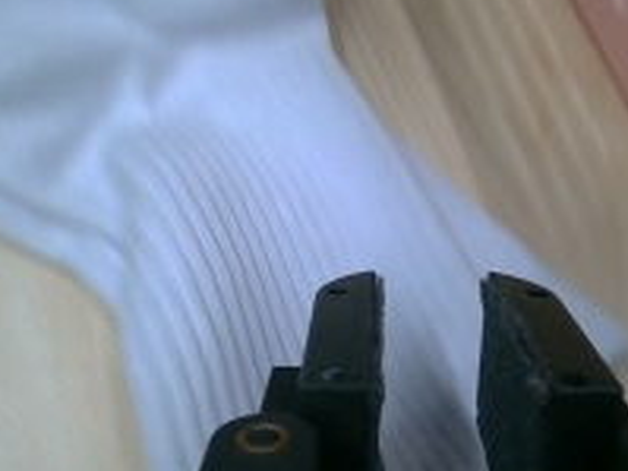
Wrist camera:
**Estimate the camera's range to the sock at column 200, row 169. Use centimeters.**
14.7

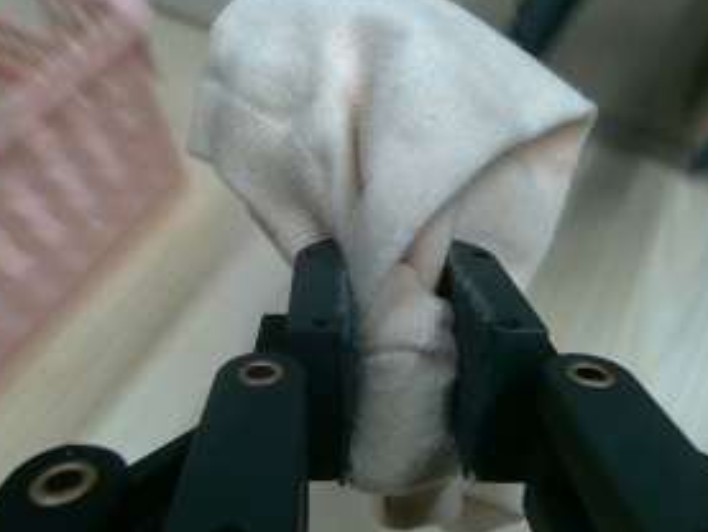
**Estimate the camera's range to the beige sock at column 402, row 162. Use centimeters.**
8.8

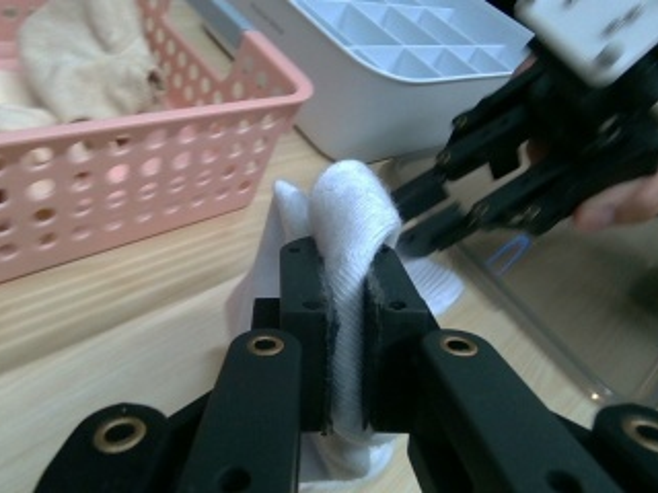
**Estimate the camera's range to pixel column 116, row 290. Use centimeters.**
20.4

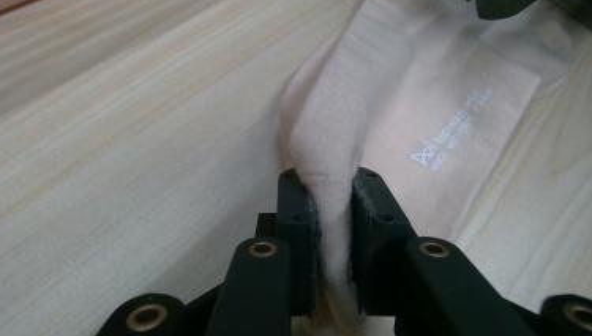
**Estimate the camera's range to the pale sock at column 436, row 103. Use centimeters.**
13.3

